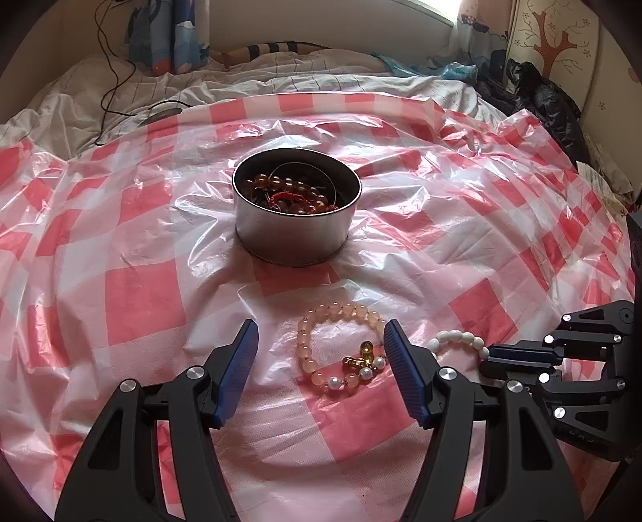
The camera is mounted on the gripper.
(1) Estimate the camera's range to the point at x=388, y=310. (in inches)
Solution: 6.2
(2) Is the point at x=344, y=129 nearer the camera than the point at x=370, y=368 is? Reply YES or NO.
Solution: NO
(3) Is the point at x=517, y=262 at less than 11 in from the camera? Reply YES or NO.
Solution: YES
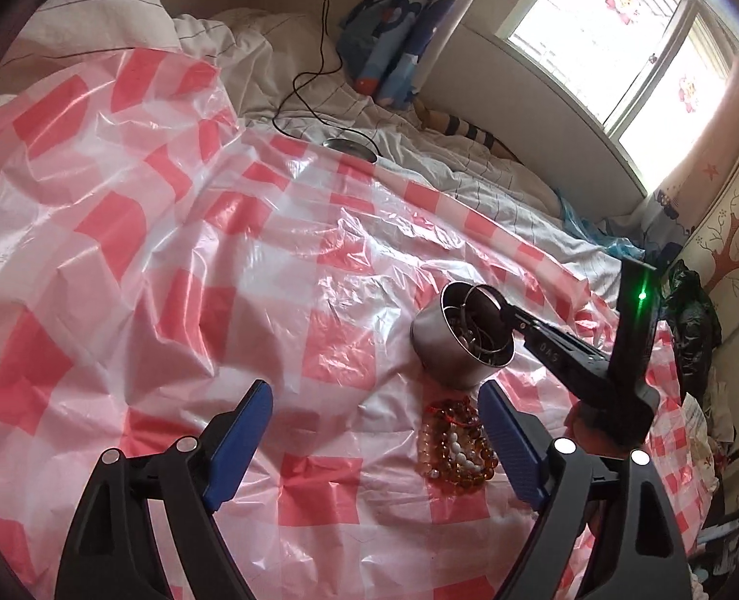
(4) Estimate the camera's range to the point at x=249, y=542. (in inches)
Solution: 4.5
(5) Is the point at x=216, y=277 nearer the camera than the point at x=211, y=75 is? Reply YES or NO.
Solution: YES
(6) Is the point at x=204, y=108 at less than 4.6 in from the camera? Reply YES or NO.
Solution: NO
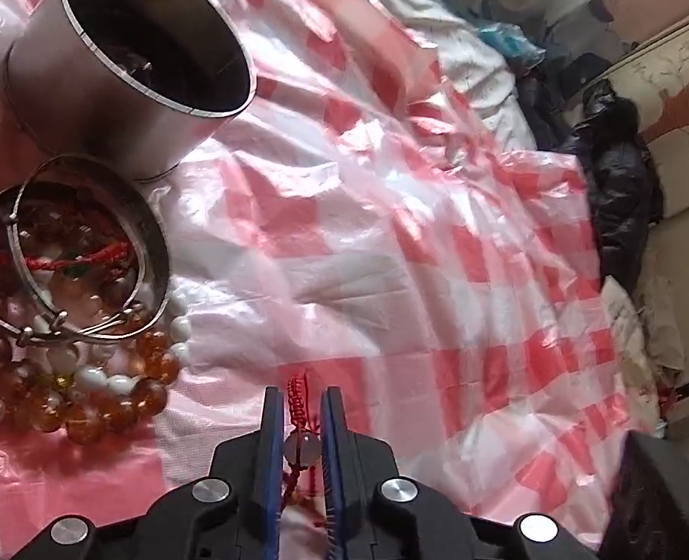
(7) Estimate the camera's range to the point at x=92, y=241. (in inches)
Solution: 5.2
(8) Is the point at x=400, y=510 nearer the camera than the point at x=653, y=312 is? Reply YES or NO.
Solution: YES
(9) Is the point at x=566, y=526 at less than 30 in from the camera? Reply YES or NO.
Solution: YES
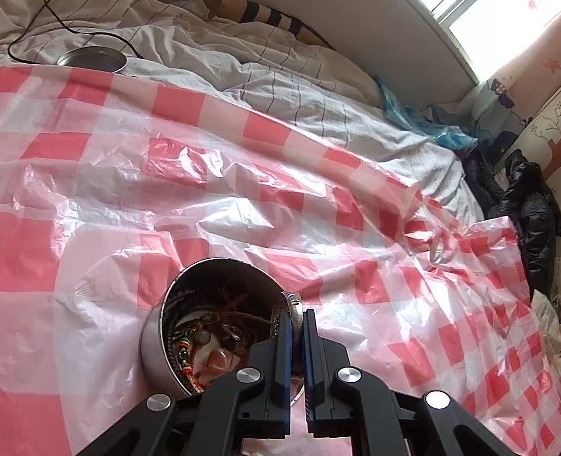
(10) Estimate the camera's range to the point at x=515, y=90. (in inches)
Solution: 32.8
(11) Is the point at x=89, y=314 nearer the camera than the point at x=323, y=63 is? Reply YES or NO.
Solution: YES
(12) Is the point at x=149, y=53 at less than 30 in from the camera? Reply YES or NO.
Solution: YES
